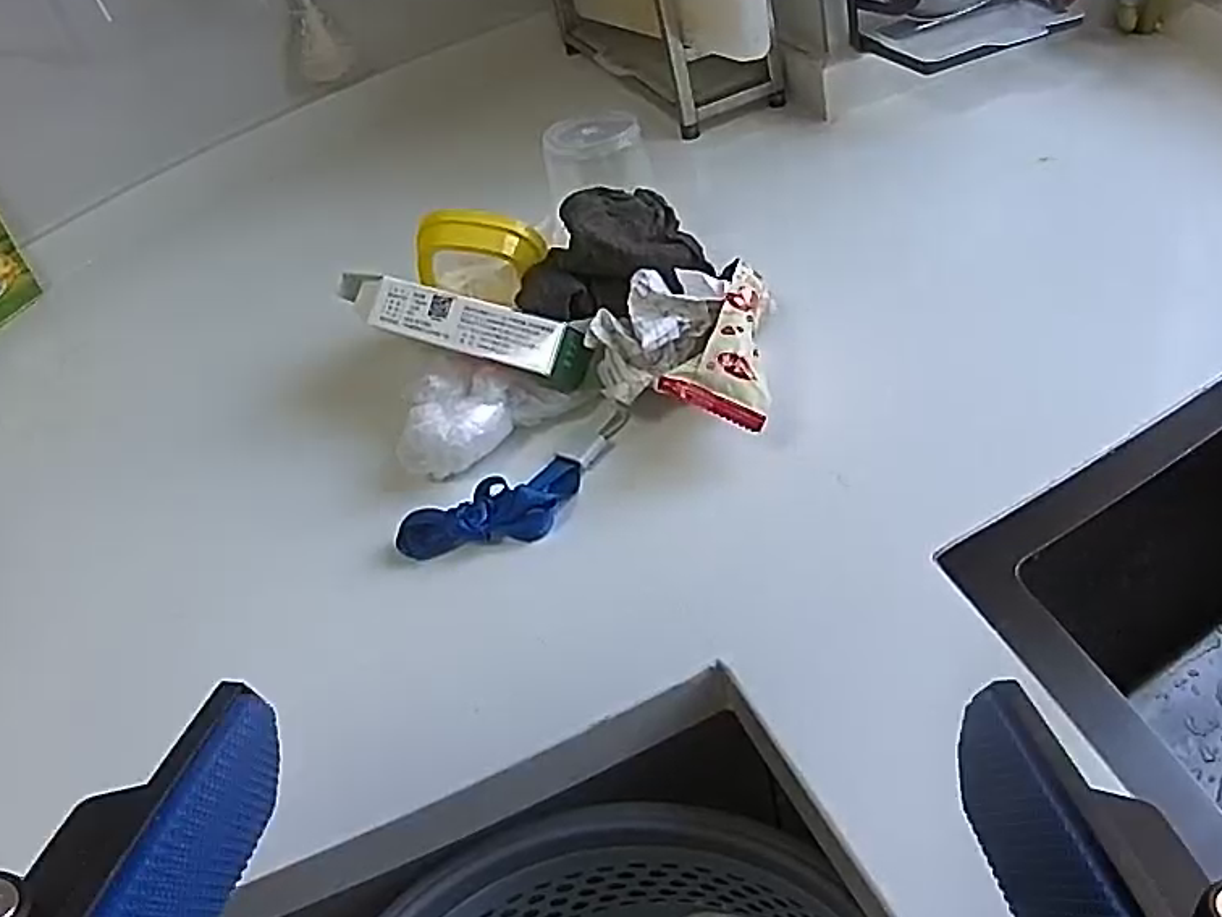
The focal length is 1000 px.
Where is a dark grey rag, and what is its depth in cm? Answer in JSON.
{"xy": [616, 233], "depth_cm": 46.0}
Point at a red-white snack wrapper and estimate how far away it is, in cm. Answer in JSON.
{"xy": [724, 380], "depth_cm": 41.5}
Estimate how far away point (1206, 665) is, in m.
0.52
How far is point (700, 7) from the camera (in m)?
0.56
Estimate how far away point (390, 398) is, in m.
0.52
